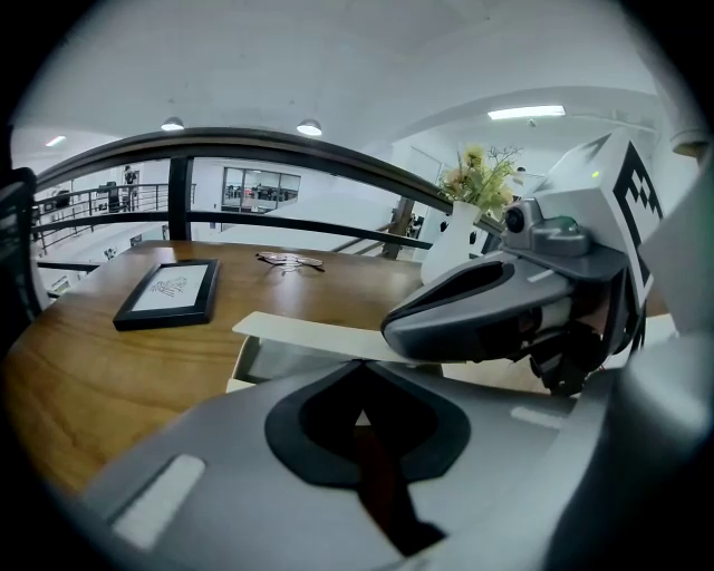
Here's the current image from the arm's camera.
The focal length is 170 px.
From where the picture was taken, pixel 428,152 is about 265.1 centimetres away.
In camera coordinates, pixel 394,220 has a depth of 219.6 centimetres.
Of pixel 221,351 and pixel 289,284, the one in front from the camera's view is pixel 221,351.
The depth of pixel 459,255 is 32.0 centimetres.
Seen from the camera, pixel 398,158 lies at a depth of 260.9 centimetres.
The camera is separated from pixel 317,321 by 18.7 centimetres.
Between pixel 398,158 and pixel 428,152, the distance is 70.5 centimetres.
